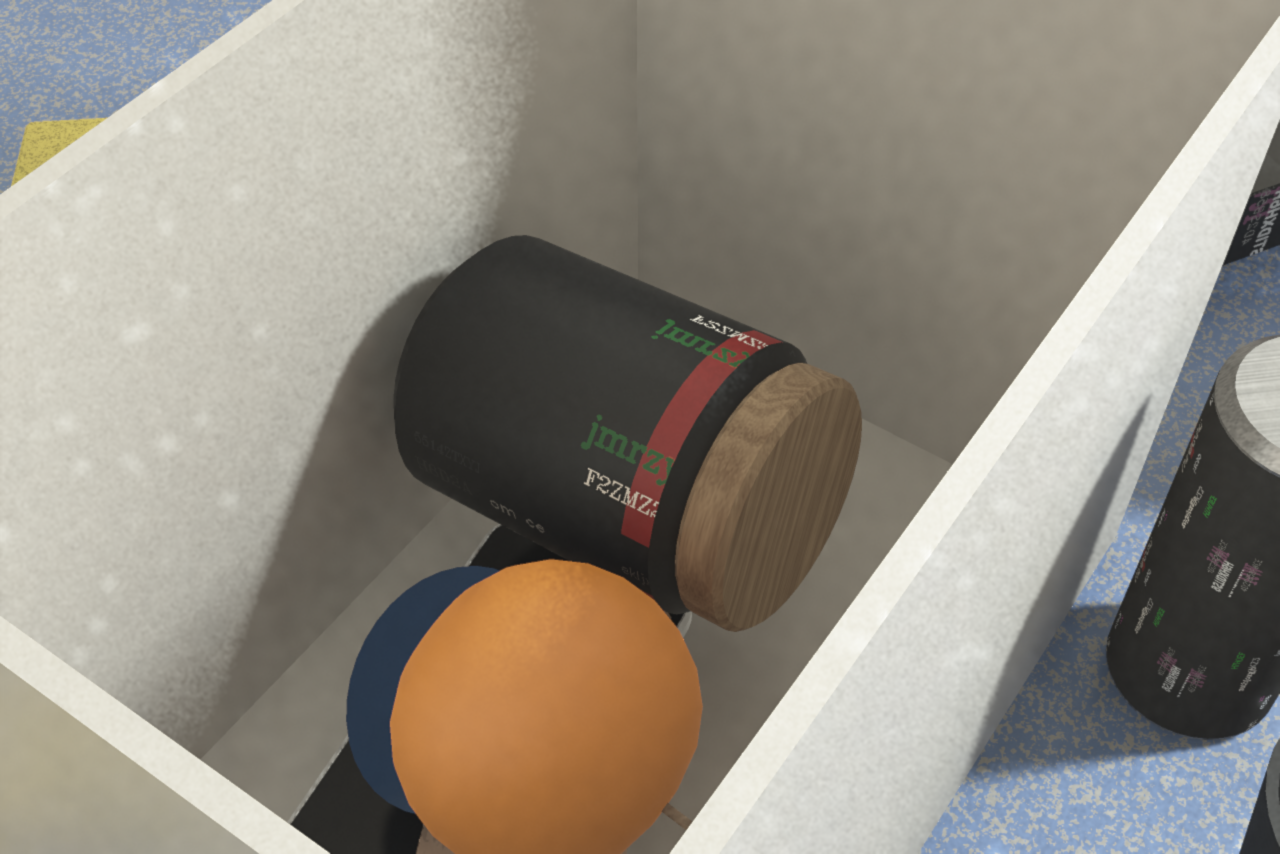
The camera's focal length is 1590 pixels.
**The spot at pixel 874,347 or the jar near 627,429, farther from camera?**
The spot at pixel 874,347 is deeper.

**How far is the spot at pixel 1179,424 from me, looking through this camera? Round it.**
Its depth is about 57 centimeters.

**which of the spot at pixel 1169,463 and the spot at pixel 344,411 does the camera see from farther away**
The farther one is the spot at pixel 1169,463.

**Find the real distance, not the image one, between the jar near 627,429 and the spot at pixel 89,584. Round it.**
approx 14 centimeters

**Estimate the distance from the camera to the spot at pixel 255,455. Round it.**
The spot at pixel 255,455 sits about 44 centimeters away.

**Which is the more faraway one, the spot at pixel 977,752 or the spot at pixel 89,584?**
The spot at pixel 977,752 is deeper.

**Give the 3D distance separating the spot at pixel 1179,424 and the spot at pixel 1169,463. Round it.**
About 2 centimeters apart.

